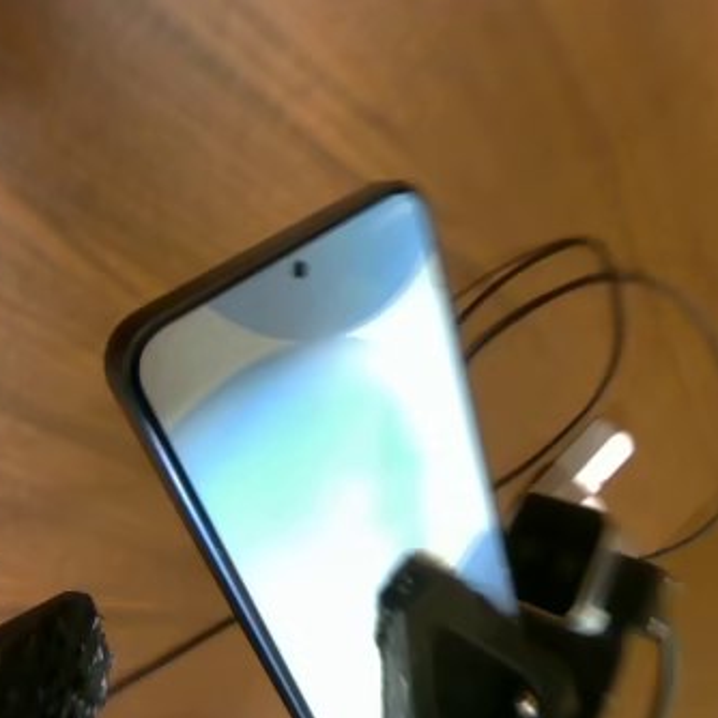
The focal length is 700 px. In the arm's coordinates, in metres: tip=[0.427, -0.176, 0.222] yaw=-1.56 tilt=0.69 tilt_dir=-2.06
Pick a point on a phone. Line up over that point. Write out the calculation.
Phone: at (284, 370)
Spot straight below the gripper: (268, 398)
Gap right in the picture ~ 0.005 m
Gap up in the picture ~ 0.003 m
Picture right, in the arm's axes = (cos(yaw), sin(yaw)) = (cos(-1.56), sin(-1.56)) = (0.011, -1.000)
Picture up, in the arm's axes = (-sin(yaw), cos(yaw)) = (1.000, 0.011)
Move = gap right * picture right + gap up * picture up = 0.005 * (0.011, -1.000) + 0.003 * (1.000, 0.011) = (0.003, -0.005) m
Target = tip + move = (0.427, -0.176) + (0.003, -0.005) = (0.430, -0.181) m
Length of the move = sqrt(0.003**2 + (-0.005)**2) = 0.006 m
Already lined up (within 0.02 m)? 0.006 < 0.02, so yes
